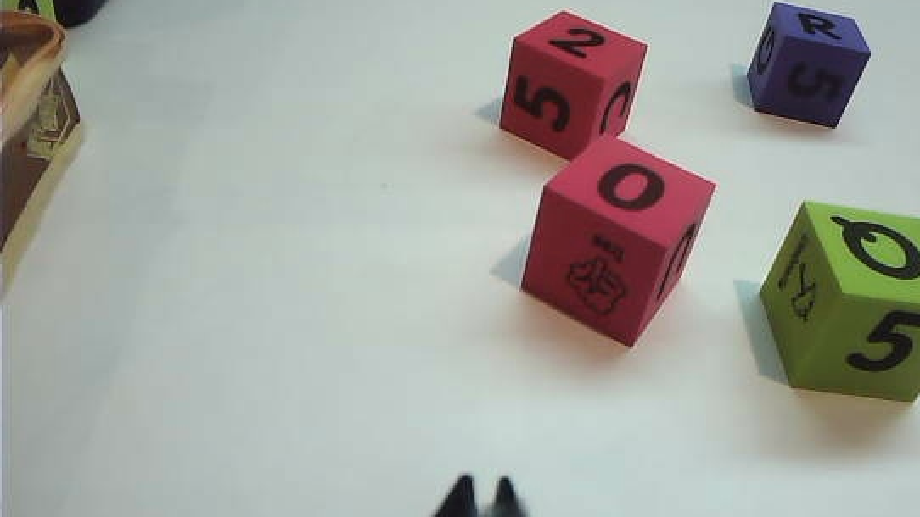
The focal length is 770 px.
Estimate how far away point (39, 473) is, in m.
0.21
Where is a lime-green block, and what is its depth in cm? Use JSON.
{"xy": [869, 305], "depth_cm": 26.2}
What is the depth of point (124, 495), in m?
0.21
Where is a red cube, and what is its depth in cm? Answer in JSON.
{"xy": [620, 212], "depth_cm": 26.9}
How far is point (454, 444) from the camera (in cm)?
24.2
